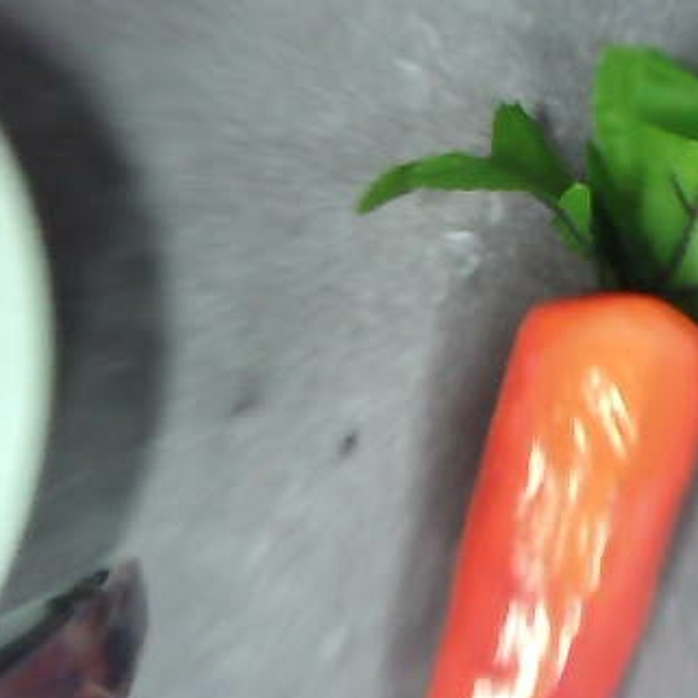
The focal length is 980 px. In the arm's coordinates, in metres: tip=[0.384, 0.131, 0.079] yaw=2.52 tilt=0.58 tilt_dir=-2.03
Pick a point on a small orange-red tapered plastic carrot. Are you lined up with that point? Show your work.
Small orange-red tapered plastic carrot: at (562, 509)
Going straight down, the gripper lands at: (508, 587)
Offset right in the picture ≈ 0.008 m
Offset up in the picture ≈ 0.012 m
Picture right, in the arm's axes = (cos(yaw), sin(yaw)) = (cos(2.52), sin(2.52)) = (-0.813, 0.582)
Picture up, in the arm's axes = (-sin(yaw), cos(yaw)) = (-0.582, -0.813)
Move = offset right × picture right + offset up × picture up = 0.008 × (-0.813, 0.582) + 0.012 × (-0.582, -0.813) = (-0.013, -0.005) m
New position = tip + move = (0.384, 0.131) + (-0.013, -0.005) = (0.371, 0.126) m
Length of the move = √((-0.013)² + (-0.005)²) = 0.014 m
Lined up (within 0.02 m)? 0.014 < 0.02, so yes
